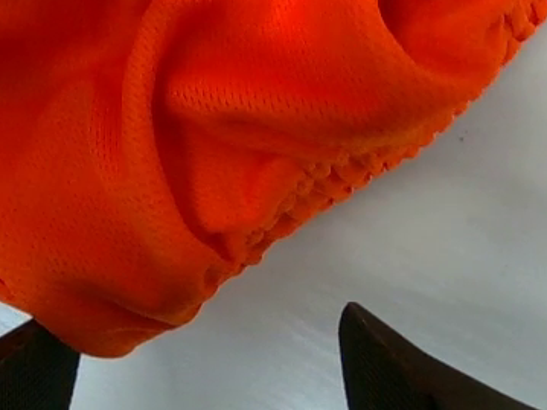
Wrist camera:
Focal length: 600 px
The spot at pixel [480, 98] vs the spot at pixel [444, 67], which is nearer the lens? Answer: the spot at pixel [444, 67]
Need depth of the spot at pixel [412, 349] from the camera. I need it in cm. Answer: 11.2 centimetres
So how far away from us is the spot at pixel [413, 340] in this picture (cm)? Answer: 18.4 centimetres
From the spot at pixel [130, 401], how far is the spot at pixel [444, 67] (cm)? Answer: 13.6 centimetres
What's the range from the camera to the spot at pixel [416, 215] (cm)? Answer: 17.7 centimetres
